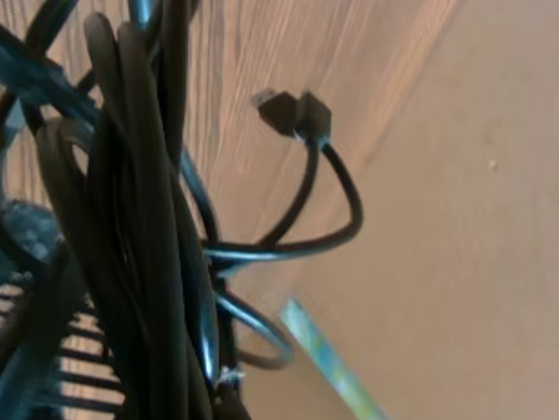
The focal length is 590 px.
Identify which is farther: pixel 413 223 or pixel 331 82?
pixel 413 223

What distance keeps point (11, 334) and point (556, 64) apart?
50.2 centimetres

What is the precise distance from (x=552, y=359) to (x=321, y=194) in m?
0.288

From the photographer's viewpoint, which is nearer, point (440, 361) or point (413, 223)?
point (413, 223)

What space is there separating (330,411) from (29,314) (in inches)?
36.38

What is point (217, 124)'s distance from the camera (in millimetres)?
421

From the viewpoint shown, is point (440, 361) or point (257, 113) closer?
point (257, 113)

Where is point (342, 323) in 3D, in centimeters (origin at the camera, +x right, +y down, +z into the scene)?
(9.2, 17.0, 90.9)

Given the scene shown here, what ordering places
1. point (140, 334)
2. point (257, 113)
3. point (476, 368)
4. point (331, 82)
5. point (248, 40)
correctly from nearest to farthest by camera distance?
point (140, 334) → point (248, 40) → point (257, 113) → point (331, 82) → point (476, 368)

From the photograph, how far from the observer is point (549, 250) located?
0.585 meters

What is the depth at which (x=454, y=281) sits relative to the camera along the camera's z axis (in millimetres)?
695

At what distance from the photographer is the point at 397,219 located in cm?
72.0

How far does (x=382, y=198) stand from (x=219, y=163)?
0.999 ft

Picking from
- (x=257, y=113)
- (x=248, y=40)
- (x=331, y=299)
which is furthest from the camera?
(x=331, y=299)

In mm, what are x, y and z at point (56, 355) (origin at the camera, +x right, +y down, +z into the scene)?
(-43, 28, 109)

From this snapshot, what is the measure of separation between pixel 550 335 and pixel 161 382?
0.623 meters

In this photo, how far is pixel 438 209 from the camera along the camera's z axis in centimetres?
66.5

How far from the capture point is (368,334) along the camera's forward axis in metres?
0.870

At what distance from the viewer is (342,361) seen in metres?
0.957

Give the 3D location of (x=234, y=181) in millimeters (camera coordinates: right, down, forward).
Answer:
(-41, -24, 513)

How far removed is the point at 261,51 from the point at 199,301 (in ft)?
1.065

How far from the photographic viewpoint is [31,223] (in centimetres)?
16.1

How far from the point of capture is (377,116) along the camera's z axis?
0.618 metres
